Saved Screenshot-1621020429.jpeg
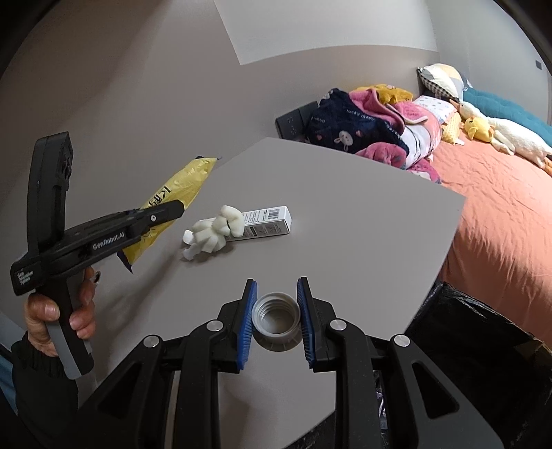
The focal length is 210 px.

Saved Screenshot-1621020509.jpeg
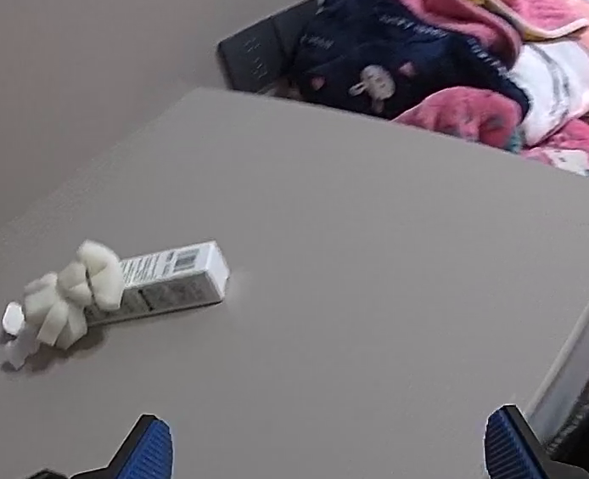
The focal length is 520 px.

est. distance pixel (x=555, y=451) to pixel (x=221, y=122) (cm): 40.6
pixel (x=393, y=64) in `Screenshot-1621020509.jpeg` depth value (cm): 54.7
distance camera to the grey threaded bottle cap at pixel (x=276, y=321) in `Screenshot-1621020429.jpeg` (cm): 9.9
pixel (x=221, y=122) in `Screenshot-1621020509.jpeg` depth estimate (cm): 50.0
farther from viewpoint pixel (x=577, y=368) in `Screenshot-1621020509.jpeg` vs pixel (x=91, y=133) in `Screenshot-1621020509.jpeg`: pixel (x=91, y=133) in `Screenshot-1621020509.jpeg`
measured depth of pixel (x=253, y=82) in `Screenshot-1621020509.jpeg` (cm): 64.2
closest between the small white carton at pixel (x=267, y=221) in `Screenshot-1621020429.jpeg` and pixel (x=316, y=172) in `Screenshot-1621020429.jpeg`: small white carton at pixel (x=267, y=221) in `Screenshot-1621020429.jpeg`
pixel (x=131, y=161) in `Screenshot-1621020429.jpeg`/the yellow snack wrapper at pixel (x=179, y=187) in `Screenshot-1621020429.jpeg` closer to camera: yellow snack wrapper at pixel (x=179, y=187) in `Screenshot-1621020429.jpeg`
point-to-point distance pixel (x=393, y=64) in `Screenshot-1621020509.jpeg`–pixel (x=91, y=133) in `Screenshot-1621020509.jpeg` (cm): 33.5
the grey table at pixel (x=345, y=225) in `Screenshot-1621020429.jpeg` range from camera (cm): 25.7
